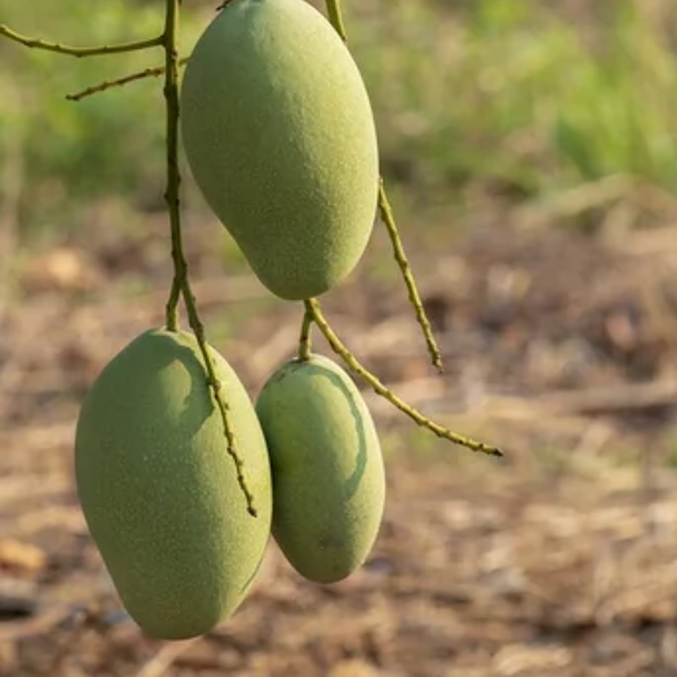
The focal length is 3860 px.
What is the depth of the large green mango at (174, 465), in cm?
137.4
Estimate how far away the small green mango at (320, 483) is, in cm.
140.9
